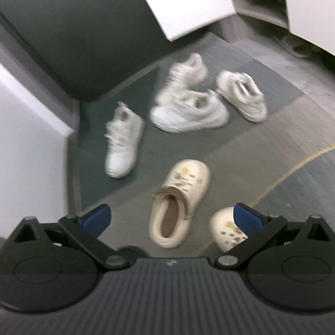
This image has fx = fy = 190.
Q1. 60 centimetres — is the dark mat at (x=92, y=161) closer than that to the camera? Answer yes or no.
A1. No.

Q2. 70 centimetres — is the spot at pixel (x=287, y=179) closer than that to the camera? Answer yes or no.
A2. Yes.

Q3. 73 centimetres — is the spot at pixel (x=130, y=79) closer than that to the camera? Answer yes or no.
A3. No.

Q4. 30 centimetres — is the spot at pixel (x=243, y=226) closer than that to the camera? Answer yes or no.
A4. Yes.

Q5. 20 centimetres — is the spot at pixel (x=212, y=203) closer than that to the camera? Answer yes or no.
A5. No.

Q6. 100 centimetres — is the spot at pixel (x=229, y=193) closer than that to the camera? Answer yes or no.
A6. Yes.

